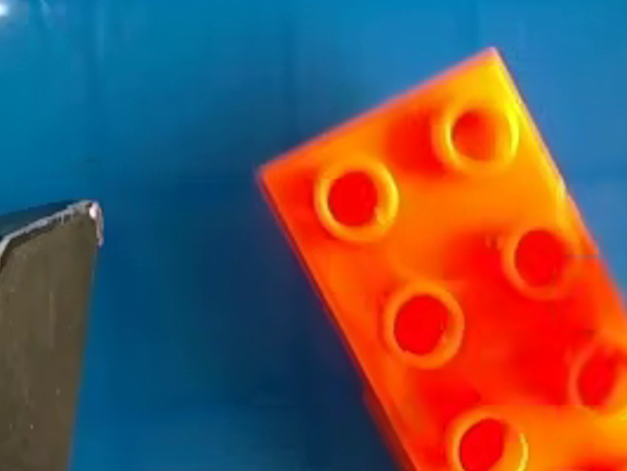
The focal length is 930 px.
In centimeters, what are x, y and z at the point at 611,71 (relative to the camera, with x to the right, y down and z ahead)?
(4.5, -2.5, 13.9)

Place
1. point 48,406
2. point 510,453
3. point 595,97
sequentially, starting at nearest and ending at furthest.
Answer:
point 48,406, point 510,453, point 595,97

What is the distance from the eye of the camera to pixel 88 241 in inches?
3.88

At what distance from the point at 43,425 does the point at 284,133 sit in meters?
0.061

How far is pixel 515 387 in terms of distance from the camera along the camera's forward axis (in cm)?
10.9

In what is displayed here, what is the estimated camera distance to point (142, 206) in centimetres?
12.8

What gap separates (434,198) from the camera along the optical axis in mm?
110

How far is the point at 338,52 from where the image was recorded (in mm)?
133

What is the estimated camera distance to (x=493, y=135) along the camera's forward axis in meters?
0.111

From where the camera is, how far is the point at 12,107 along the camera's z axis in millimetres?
127

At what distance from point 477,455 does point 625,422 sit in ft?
0.061

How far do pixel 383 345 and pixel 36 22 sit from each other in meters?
0.066

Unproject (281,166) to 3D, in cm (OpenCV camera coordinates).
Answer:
(-0.4, -0.8, 11.0)

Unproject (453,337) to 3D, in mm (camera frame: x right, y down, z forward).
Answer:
(16, 12, 106)

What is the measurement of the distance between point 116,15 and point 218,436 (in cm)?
6.0

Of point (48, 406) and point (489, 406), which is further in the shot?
point (489, 406)

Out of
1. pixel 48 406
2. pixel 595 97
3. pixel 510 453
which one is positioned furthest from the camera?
pixel 595 97

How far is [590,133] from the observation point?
13.8 cm

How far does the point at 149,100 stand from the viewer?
0.425 ft

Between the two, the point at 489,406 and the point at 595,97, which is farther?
the point at 595,97

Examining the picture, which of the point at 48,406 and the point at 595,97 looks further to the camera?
the point at 595,97

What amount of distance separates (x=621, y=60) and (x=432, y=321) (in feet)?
0.191
